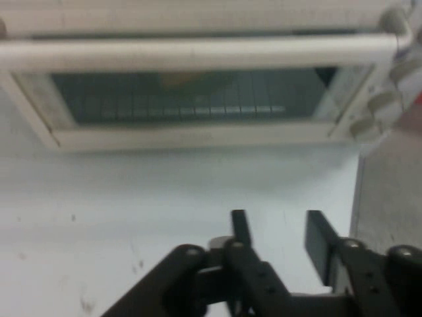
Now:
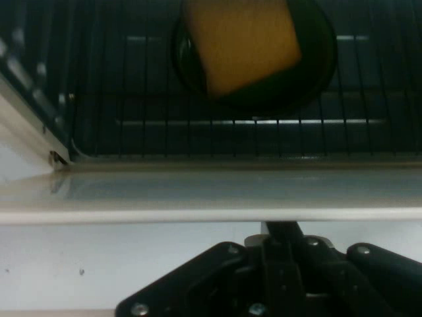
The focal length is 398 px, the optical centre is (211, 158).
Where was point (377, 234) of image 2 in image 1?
[283, 182]
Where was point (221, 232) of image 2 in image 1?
[173, 185]
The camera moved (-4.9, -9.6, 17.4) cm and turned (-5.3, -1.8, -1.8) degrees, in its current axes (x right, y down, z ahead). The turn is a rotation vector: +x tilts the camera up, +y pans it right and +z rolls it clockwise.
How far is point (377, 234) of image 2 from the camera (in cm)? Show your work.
Same point in image 1: (283, 182)
Lens distortion: small
With the camera's turn undone = (283, 182) rotated by (5.3, 1.8, 1.8) degrees = (296, 148)
Disparity in y = 148 - 234 = -86 px
Pixels from centre = 148 - 158 = -10 px
Depth = (focal length * move down - pixels from centre * move ahead) / disparity = (398 * (-9.6) - (-10) * 17.4) / (-86) = (-3820.8 - (-174)) / (-86) = -3646.8 / (-86) = 42.4 cm
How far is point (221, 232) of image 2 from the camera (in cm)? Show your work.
Same point in image 1: (173, 185)
Lens distortion: small
With the camera's turn undone = (173, 185) rotated by (5.3, 1.8, 1.8) degrees = (185, 147)
Disparity in y = 147 - 232 = -85 px
Pixels from centre = 147 - 158 = -11 px
Depth = (focal length * move down - pixels from centre * move ahead) / disparity = (398 * (-9.6) - (-11) * 17.4) / (-85) = (-3820.8 - (-191.4)) / (-85) = -3629.4 / (-85) = 42.7 cm
